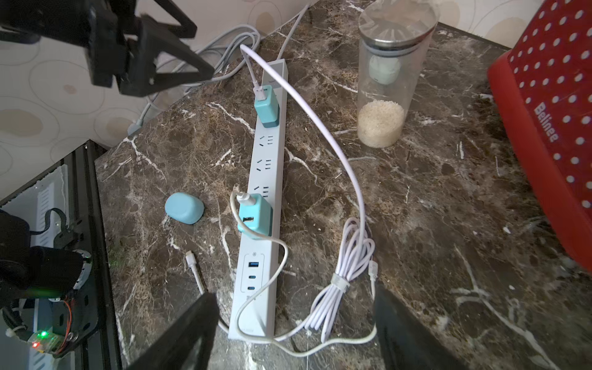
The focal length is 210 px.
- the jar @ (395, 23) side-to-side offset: 8.9 centimeters to the right
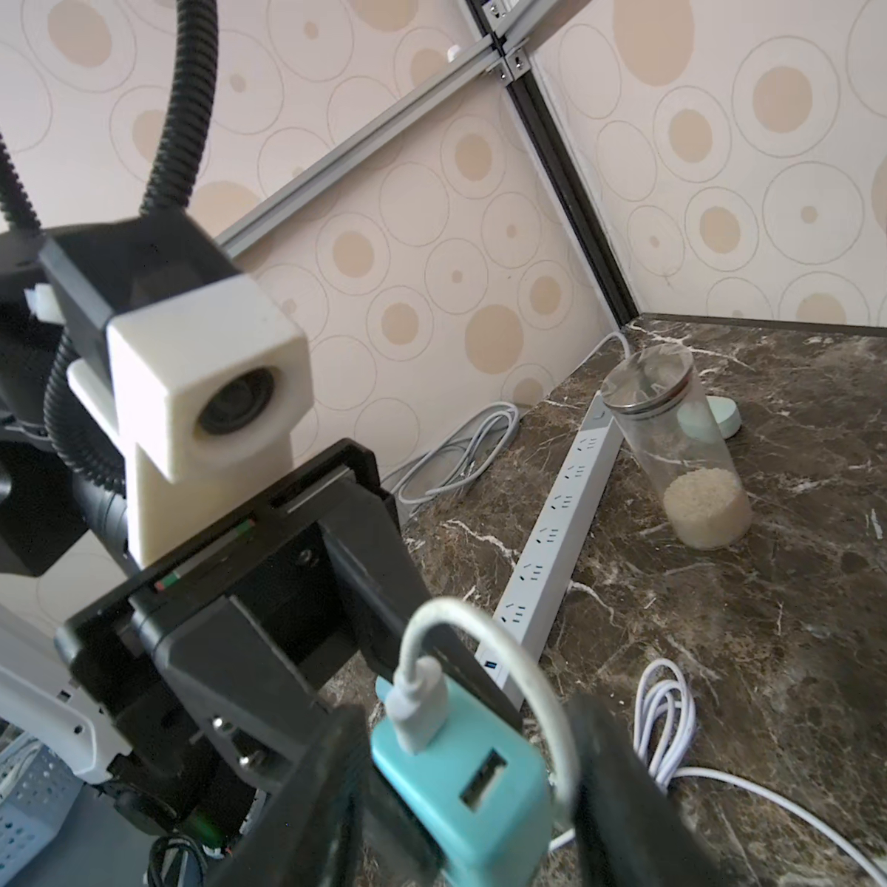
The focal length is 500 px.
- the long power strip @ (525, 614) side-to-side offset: 4.9 centimeters to the right
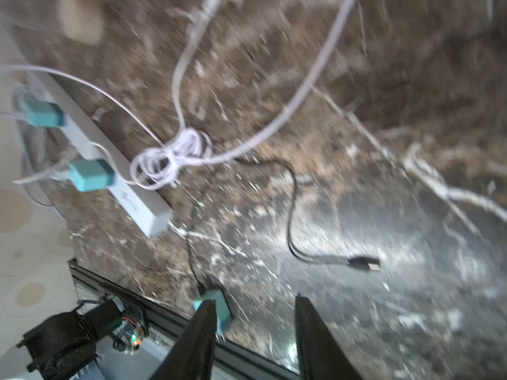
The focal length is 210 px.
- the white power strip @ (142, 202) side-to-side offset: 16.2 centimeters to the left
